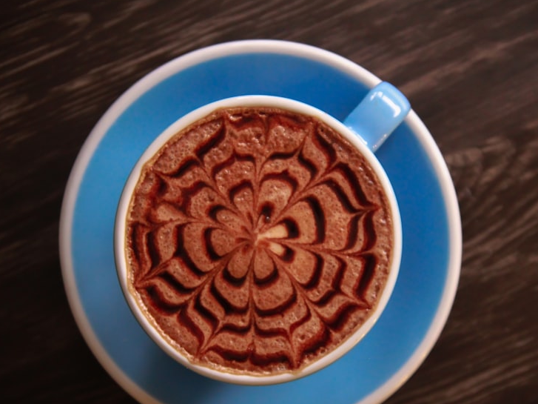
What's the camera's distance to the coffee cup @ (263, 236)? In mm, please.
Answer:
287 millimeters
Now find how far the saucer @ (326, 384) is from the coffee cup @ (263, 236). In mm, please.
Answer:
66 millimeters
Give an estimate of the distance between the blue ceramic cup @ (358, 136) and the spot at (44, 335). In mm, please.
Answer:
155 millimeters
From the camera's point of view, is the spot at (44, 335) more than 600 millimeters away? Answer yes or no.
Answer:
no
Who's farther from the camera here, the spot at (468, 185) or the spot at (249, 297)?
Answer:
the spot at (468, 185)
